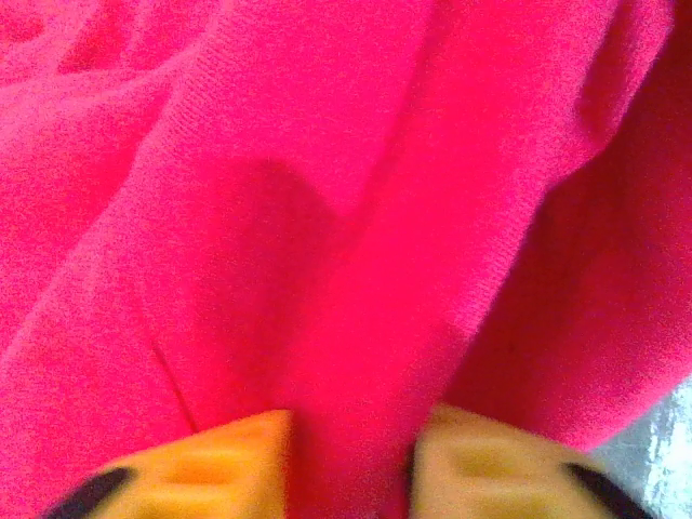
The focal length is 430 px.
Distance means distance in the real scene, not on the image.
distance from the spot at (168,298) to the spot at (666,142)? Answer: 11.3 cm
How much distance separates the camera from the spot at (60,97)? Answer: 11.8 cm
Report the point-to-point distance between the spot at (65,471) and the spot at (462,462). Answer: 9.6 cm
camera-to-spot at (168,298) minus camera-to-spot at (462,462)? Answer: 2.8 cm
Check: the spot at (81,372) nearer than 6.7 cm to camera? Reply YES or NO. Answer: NO
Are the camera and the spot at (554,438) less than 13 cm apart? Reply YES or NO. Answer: YES
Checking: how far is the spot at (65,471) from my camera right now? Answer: 10.4 cm
